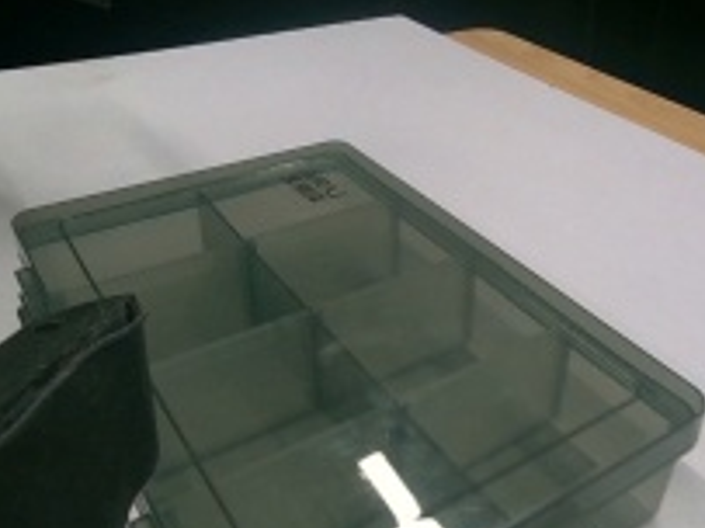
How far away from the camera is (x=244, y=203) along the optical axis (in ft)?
1.039

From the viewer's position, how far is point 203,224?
31.1 centimetres

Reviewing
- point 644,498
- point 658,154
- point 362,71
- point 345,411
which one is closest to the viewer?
point 644,498

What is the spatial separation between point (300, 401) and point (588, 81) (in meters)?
0.433

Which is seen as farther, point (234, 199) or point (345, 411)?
point (234, 199)

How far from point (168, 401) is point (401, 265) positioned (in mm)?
122

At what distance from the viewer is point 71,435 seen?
0.238 feet

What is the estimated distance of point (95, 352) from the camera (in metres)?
0.076

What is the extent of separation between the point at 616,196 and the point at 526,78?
18.1 centimetres

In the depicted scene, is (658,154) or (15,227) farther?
(658,154)

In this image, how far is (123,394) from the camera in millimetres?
81

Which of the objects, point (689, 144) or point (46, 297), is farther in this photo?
point (689, 144)

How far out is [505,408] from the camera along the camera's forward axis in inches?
8.99

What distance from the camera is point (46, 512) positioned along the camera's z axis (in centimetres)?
6.9

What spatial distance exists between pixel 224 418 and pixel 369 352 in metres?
0.052

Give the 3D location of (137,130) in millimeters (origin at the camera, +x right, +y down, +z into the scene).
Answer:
(-124, -78, 460)

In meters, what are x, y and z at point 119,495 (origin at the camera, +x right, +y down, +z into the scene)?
(-0.024, 0.024, 0.081)

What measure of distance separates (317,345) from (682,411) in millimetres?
111

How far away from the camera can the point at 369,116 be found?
1.573 feet

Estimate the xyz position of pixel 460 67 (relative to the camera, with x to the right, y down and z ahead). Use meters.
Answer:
(0.081, -0.146, 0.556)

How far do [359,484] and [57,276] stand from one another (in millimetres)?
132

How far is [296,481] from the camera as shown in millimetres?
182

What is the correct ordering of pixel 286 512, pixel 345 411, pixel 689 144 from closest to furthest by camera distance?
pixel 286 512 → pixel 345 411 → pixel 689 144
